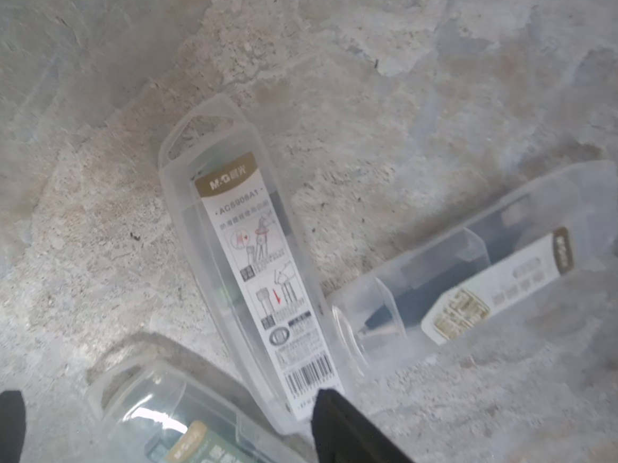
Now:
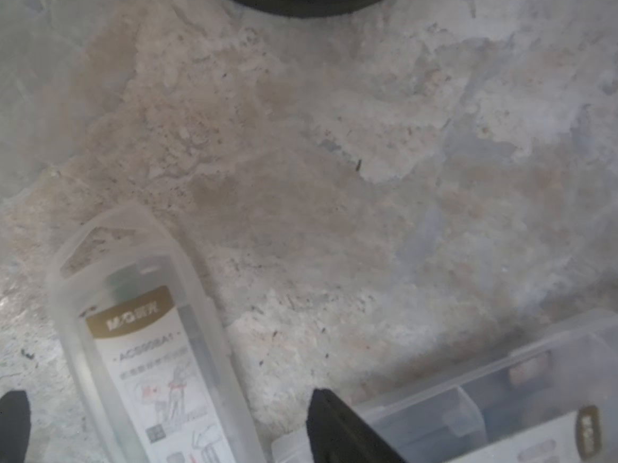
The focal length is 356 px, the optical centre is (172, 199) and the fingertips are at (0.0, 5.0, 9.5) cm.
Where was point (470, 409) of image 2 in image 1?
[475, 241]
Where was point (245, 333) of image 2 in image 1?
[300, 206]
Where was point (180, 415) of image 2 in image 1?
[264, 256]
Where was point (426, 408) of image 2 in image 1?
[442, 250]
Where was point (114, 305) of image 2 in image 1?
[215, 169]
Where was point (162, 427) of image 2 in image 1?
[252, 268]
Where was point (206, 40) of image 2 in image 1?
out of view
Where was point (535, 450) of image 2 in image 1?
[525, 267]
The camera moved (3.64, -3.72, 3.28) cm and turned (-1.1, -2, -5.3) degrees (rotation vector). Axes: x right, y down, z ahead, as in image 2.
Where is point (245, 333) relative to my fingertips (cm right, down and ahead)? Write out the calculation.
Match in image 1: (300, 206)
Lens distortion: small
Without the rotation = (300, 206) rotated by (1.1, 2, 5.3) degrees = (313, 212)
Parallax in y = 212 - 333 = -121 px
Pixels from centre = 212 - 199 = 13 px
Depth = (focal length * move down - pixels from centre * move ahead) / parallax = (356 * (-3.72) - 13 * 3.28) / (-121) = (-1324.32 - 42.64) / (-121) = -1366.96 / (-121) = 11.3 cm
Right of the camera ≈ 2.3 cm
Down from the camera ≈ 4.0 cm
From the fingertips = (right, down, depth) - fingertips = (2.3, 4.0, 11.3) - (0.0, 5.0, 9.5) = (2.3, -1.0, 1.8) cm
Between the fingers? no
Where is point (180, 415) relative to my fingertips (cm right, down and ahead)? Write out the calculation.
Match in image 1: (264, 256)
Lens distortion: small
Without the rotation = (264, 256) rotated by (1.1, 2, 5.3) degrees = (272, 258)
Parallax in y = 258 - 415 = -157 px
Pixels from centre = 258 - 199 = 59 px
Depth = (focal length * move down - pixels from centre * move ahead) / parallax = (356 * (-3.72) - 59 * 3.28) / (-157) = (-1324.32 - 193.52) / (-157) = -1517.84 / (-157) = 9.7 cm
Right of the camera ≈ 0.2 cm
Down from the camera ≈ 5.5 cm
From the fingertips = (right, down, depth) - fingertips = (0.2, 5.5, 9.7) - (0.0, 5.0, 9.5) = (0.2, 0.5, 0.2) cm
Between the fingers? yes
